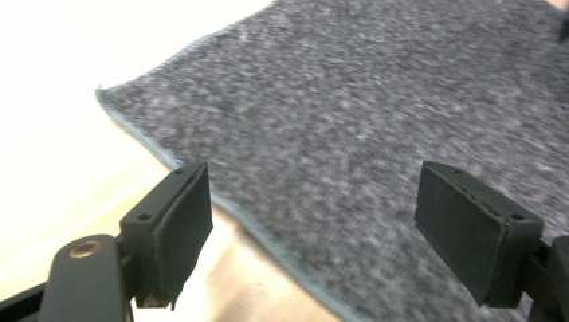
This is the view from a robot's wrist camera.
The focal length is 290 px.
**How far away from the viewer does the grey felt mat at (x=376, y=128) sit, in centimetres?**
That's 16.1 cm.

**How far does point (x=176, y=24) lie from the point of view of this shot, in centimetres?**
About 20.5 cm from the camera.

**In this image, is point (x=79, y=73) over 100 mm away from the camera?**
yes

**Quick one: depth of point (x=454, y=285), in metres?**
0.109 m or so.

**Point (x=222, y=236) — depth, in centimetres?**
The camera is 12.7 cm from point (x=222, y=236).

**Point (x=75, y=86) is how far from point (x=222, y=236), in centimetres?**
Just about 13.0 cm.

